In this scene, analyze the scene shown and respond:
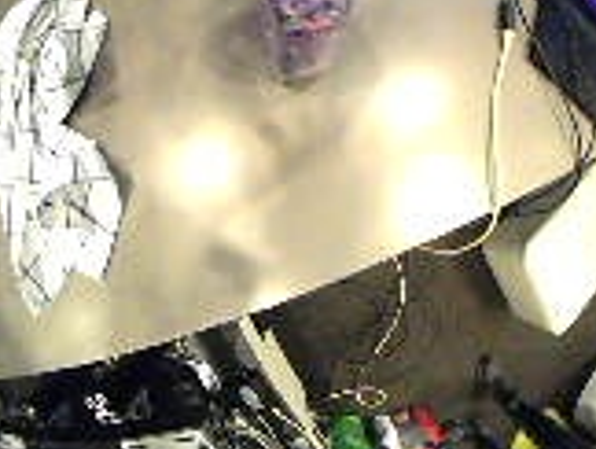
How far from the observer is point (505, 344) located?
1.06 metres

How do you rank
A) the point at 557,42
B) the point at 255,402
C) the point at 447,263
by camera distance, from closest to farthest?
1. the point at 557,42
2. the point at 255,402
3. the point at 447,263

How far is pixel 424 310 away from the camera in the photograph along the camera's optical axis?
102.7 cm

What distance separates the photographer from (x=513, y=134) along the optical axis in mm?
293

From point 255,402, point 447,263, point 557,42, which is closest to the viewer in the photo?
point 557,42

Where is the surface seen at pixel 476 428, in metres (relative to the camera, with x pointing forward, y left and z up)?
(0.999, -0.788, -1.060)

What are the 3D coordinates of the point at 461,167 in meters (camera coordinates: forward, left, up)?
(0.297, -0.200, 0.070)

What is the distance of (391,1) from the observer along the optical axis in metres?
0.27

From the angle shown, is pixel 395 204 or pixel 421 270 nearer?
pixel 395 204

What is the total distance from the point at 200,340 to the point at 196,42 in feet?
2.05

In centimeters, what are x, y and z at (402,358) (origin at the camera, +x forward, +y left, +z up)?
(104.9, -40.7, -57.8)

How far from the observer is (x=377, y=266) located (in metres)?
0.99

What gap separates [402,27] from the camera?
0.28 m

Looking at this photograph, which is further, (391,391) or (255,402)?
(391,391)

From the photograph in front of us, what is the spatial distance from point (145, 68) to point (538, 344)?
6.155 feet

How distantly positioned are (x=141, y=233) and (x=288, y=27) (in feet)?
0.83

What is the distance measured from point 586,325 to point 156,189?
7.304ft

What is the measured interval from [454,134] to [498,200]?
109 mm

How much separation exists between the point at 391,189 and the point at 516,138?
0.21 metres

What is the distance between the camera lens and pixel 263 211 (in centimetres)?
29.9

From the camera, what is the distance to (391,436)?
3.170 feet

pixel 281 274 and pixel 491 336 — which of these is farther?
pixel 491 336

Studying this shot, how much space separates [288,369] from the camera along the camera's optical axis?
0.89m
